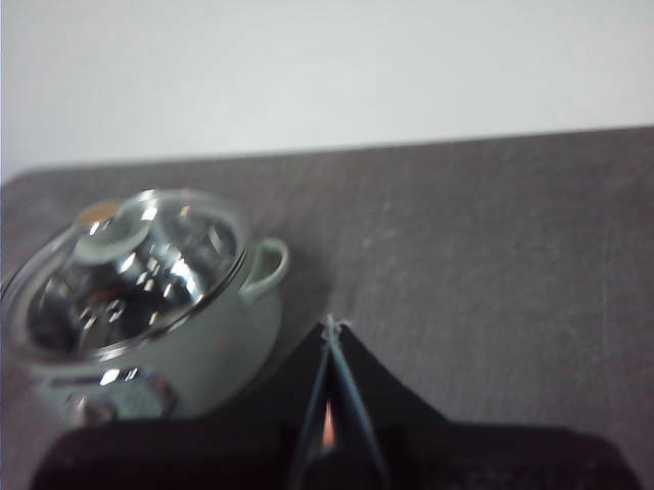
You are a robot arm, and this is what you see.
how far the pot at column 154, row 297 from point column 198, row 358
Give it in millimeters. The distance is about 172 millimeters.
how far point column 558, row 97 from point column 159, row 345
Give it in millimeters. The distance is about 643 millimeters.
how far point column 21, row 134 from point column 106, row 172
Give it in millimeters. The distance is about 213 millimeters.
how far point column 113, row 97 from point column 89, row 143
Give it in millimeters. The distance is about 141 millimeters.
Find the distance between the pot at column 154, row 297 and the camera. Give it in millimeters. Maybe 529 millimeters.
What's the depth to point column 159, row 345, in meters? I'd say 0.363 meters.
